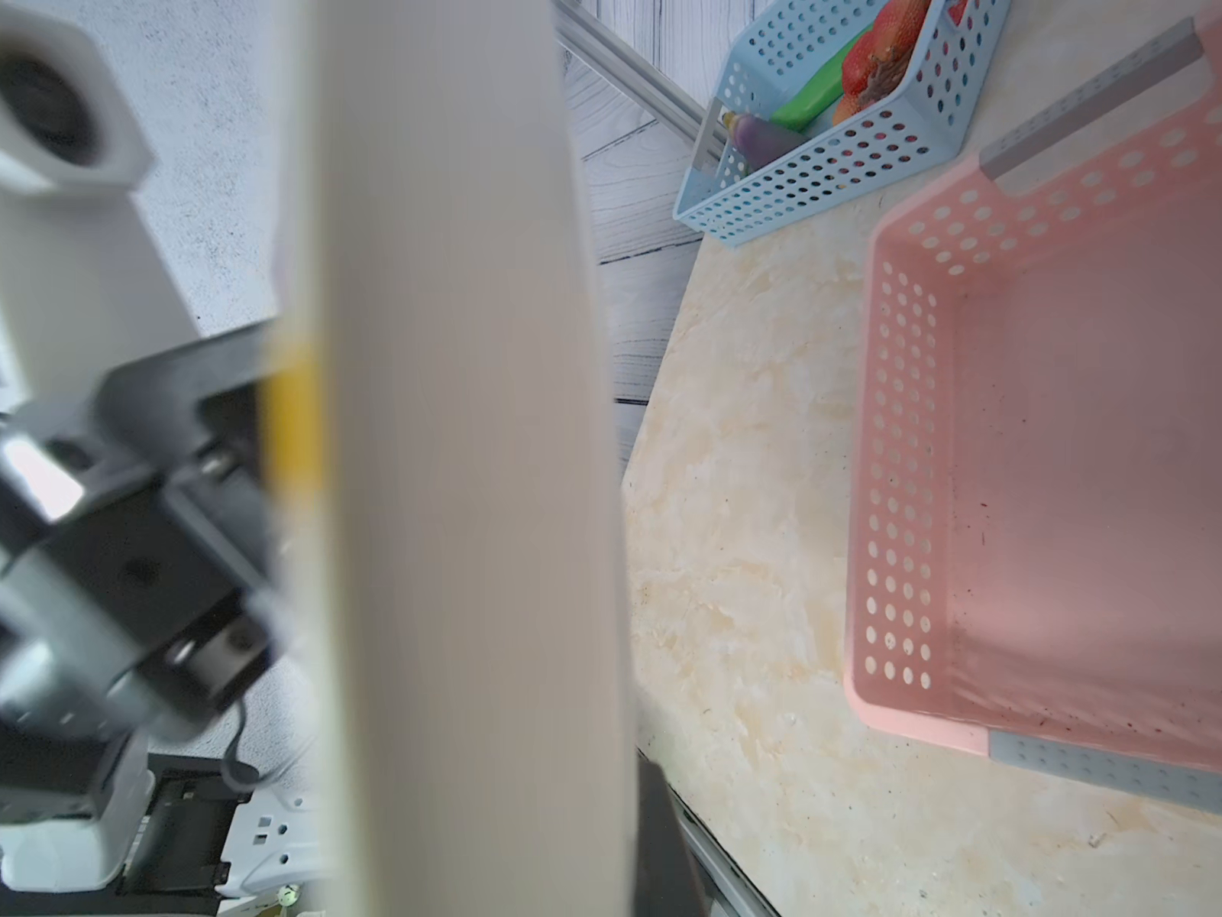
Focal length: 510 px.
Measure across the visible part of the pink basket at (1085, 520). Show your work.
Actual span ≈ 28.5 cm
Opposite edges: (1083, 86), (1083, 779)
Span in the image = 779 − 86 = 693 px
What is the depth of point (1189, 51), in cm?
21.7
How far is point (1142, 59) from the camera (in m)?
0.23
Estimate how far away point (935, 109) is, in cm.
36.3
